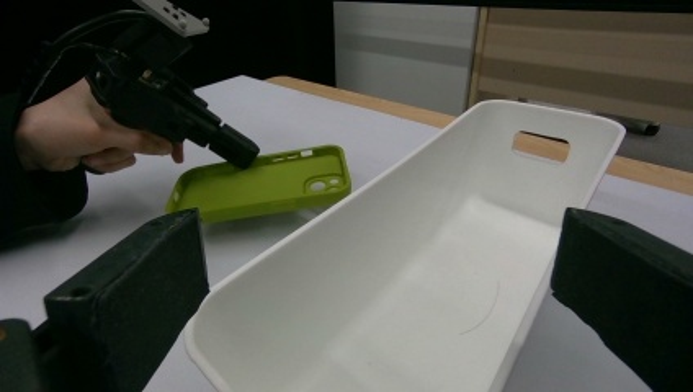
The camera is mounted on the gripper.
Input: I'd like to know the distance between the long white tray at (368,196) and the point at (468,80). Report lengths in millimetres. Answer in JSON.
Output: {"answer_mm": 1466}
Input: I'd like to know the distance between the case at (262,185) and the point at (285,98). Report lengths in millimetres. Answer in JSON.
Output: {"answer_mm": 334}
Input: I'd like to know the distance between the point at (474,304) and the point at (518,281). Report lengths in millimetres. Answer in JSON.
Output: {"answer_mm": 41}
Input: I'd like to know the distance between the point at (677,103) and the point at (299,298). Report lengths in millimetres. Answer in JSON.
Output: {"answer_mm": 1440}
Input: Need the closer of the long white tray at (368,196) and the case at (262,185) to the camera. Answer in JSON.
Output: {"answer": "long white tray"}
